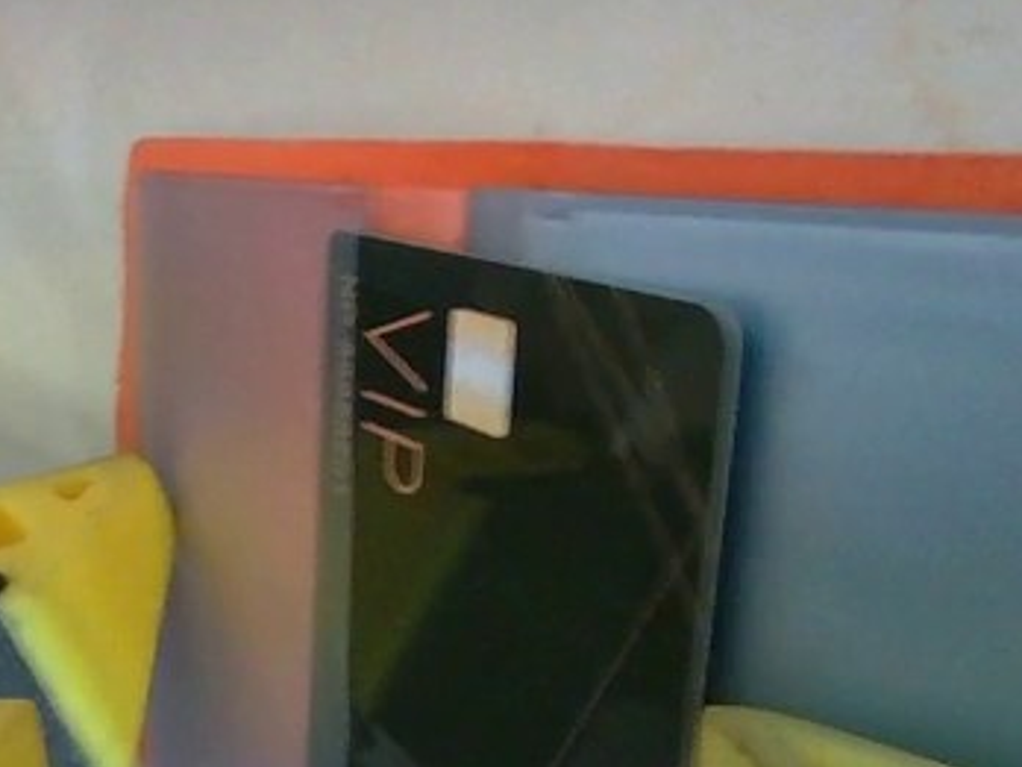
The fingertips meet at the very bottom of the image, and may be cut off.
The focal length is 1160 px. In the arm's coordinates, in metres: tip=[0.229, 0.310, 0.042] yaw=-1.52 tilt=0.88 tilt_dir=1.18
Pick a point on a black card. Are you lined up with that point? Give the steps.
Black card: at (527, 671)
Going straight down, the gripper lands at: (552, 682)
Offset right in the image: about -0.003 m
Offset up in the image: about 0.000 m
Image right, in the arm's axes = (cos(yaw), sin(yaw)) = (cos(-1.52), sin(-1.52)) = (0.051, -0.999)
Image up, in the arm's axes = (-sin(yaw), cos(yaw)) = (0.999, 0.051)
Move = offset right * image right + offset up * image up = -0.003 * (0.051, -0.999) + 0.000 * (0.999, 0.051) = (0.000, 0.003) m
Goal = tip + move = (0.229, 0.310) + (0.000, 0.003) = (0.229, 0.313) m
Length of the move = sqrt(0.000^2 + 0.003^2) = 0.003 m
Lined up (within 0.02 m)? 0.003 < 0.02, so yes
